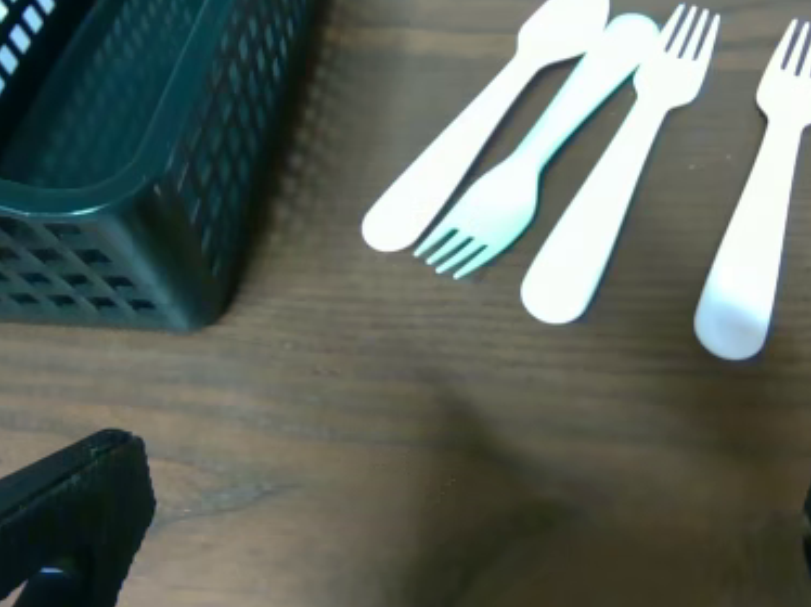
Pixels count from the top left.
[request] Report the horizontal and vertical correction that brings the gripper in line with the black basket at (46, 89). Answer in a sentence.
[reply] Slide 176 mm to the left and 8 mm up.
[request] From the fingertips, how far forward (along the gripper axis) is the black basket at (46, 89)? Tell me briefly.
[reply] 212 mm.
